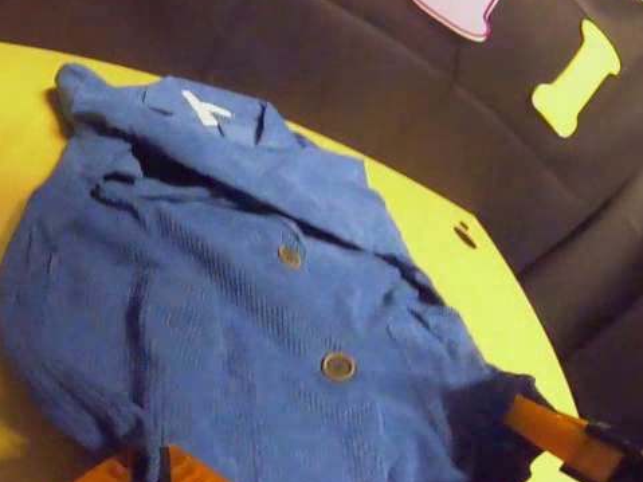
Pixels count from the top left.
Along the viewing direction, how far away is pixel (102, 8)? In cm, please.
44.5

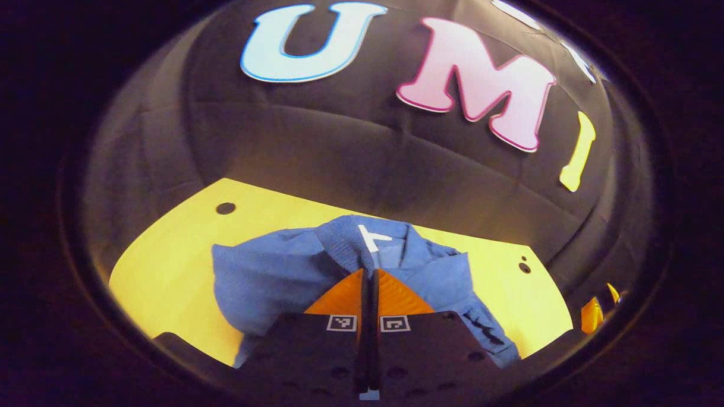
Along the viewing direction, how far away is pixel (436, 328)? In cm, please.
6.3

